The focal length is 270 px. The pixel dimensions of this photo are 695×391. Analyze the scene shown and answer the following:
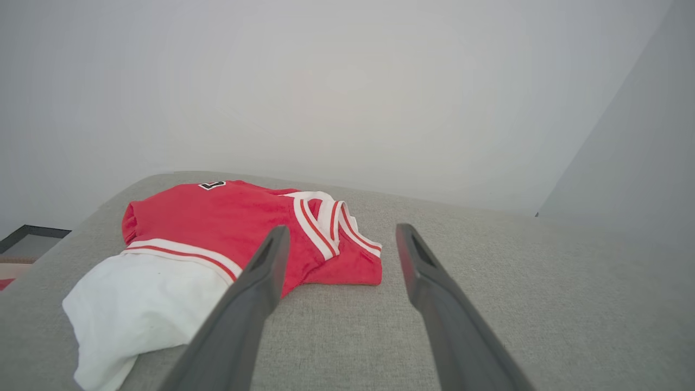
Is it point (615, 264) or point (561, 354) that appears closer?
point (561, 354)

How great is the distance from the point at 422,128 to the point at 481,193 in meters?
0.255

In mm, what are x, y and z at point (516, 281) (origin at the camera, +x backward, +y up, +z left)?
(-283, -101, -184)

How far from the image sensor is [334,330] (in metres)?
0.218

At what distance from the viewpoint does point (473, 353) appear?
57 millimetres

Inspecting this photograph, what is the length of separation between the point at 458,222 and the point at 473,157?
316 millimetres

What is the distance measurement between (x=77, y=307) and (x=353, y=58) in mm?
496

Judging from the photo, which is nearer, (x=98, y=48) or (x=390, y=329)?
(x=390, y=329)

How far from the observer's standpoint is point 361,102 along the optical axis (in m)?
0.534

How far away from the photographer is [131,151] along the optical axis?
54.8cm

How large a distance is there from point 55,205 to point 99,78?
0.367 m

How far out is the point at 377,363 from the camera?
0.202m

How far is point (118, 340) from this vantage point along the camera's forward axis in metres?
0.167

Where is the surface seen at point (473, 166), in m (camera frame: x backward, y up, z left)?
(-0.635, 0.052, -0.307)

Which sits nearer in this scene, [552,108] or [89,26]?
[89,26]

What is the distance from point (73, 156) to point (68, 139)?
0.041m

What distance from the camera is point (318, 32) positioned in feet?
1.518

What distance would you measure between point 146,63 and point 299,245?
47.1 centimetres

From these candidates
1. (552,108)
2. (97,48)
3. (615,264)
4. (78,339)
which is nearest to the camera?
(78,339)

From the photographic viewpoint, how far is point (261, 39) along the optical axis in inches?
18.12

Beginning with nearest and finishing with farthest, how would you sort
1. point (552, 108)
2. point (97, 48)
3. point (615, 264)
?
point (615, 264)
point (97, 48)
point (552, 108)

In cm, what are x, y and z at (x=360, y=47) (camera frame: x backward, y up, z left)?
(-48.1, 25.6, -2.7)

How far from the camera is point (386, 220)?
1.148 ft
